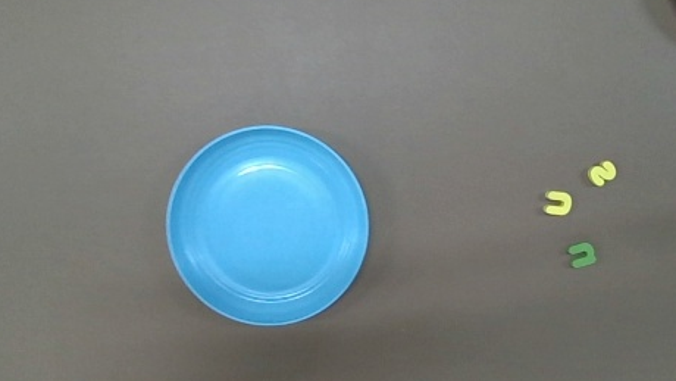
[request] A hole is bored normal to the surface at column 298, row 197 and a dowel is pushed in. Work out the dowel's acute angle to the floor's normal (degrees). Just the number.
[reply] 1
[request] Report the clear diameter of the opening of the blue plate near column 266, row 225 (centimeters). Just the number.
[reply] 18
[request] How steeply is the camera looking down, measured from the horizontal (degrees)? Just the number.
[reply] 84
